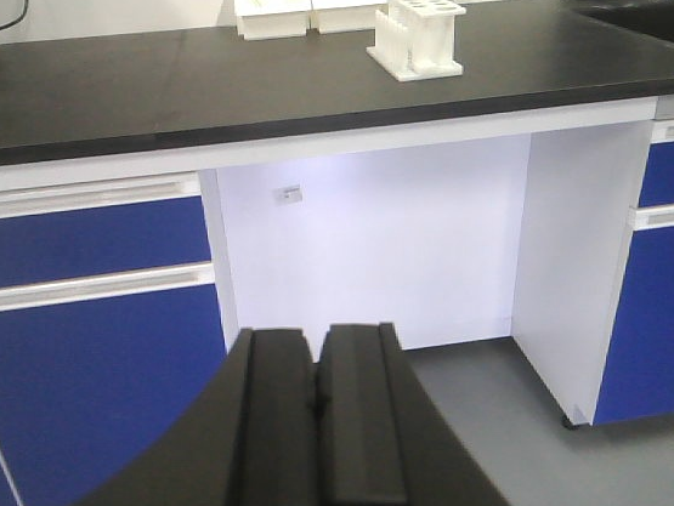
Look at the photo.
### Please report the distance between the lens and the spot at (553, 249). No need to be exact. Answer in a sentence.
The spot at (553, 249) appears at a camera distance of 1.2 m.

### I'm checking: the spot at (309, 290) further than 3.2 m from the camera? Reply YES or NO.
NO

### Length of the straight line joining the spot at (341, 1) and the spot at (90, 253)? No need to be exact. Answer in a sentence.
The spot at (341, 1) and the spot at (90, 253) sit about 0.7 m from each other.

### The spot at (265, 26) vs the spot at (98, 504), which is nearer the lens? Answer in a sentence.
In the depth comparison of the spot at (265, 26) and the spot at (98, 504), the closer one is the spot at (98, 504).

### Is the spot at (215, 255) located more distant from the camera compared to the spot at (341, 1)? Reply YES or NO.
NO

